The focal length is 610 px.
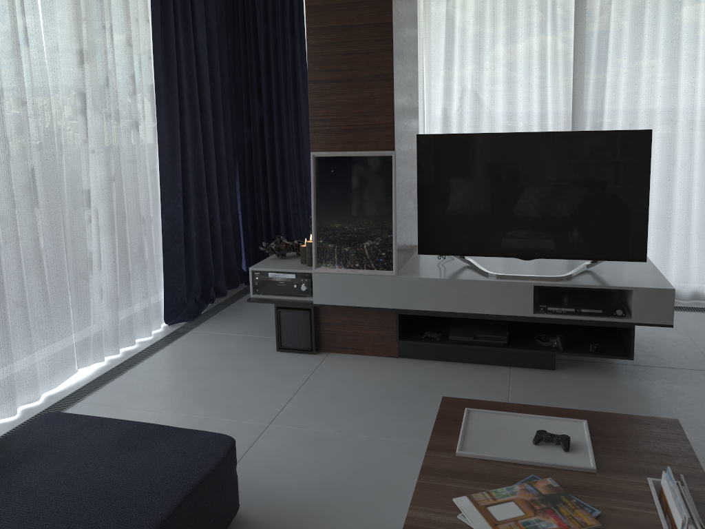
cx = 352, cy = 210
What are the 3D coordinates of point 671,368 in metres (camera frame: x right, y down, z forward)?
(1.74, 0.86, 3.31)

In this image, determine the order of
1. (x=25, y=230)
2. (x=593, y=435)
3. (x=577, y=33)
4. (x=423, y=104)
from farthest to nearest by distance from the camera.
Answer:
(x=423, y=104) > (x=577, y=33) > (x=25, y=230) > (x=593, y=435)

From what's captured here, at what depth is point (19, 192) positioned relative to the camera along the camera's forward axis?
3.00 meters

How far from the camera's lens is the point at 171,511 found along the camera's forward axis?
1.72 m

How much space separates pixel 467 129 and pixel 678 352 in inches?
84.9

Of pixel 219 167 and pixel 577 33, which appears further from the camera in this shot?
pixel 219 167

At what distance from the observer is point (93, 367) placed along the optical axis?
3534 mm

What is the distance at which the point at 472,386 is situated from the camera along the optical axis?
3.15 m

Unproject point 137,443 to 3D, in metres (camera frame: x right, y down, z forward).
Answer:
(-0.74, 0.80, 2.09)

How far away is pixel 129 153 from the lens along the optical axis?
381 centimetres

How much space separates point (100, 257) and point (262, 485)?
1819mm

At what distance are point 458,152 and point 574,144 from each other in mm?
618

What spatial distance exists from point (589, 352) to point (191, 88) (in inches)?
124

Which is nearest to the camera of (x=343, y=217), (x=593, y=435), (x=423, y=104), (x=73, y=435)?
(x=593, y=435)

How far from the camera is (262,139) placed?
5121 mm

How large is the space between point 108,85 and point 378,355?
2227 millimetres

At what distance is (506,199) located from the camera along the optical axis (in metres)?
3.39

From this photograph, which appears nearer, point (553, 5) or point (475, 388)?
point (475, 388)

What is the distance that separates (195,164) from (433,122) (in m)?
1.86

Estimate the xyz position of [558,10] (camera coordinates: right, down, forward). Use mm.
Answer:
(1506, -1456, 4441)

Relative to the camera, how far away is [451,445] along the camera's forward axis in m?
1.94

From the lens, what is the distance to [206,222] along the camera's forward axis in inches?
181

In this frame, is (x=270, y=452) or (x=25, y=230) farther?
(x=25, y=230)
